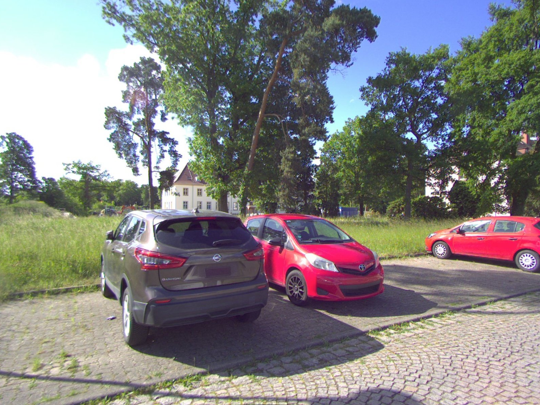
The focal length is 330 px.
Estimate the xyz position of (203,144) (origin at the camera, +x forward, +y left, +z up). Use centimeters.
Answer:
(3057, 620, 513)

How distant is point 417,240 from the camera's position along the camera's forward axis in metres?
13.1

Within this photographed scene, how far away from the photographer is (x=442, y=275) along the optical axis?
26.5ft

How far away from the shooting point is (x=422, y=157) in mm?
32313

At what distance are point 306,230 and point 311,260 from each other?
2.26m

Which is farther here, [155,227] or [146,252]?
[155,227]

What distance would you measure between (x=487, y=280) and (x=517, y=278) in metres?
0.83

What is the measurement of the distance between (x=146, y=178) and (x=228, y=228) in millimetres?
42432

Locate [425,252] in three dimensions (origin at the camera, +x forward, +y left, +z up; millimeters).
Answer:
(11832, -5511, -1725)

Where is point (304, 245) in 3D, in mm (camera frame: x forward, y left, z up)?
(5762, -599, -711)

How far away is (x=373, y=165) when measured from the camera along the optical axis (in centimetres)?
3362

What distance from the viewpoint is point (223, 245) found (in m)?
4.00

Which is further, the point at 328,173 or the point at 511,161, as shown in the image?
the point at 328,173

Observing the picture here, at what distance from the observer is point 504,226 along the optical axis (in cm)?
997

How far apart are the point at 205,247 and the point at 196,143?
30.0m

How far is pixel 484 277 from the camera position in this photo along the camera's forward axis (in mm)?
7931

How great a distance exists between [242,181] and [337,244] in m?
24.0

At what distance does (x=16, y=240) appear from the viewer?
7387 mm

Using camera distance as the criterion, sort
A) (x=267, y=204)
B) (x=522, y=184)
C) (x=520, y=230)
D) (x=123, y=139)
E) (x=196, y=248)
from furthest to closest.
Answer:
1. (x=267, y=204)
2. (x=123, y=139)
3. (x=522, y=184)
4. (x=520, y=230)
5. (x=196, y=248)

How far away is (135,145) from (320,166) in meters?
28.8

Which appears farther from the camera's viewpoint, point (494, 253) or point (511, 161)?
point (511, 161)

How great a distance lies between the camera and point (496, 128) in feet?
116

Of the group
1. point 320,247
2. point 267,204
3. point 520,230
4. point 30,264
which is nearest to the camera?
point 320,247
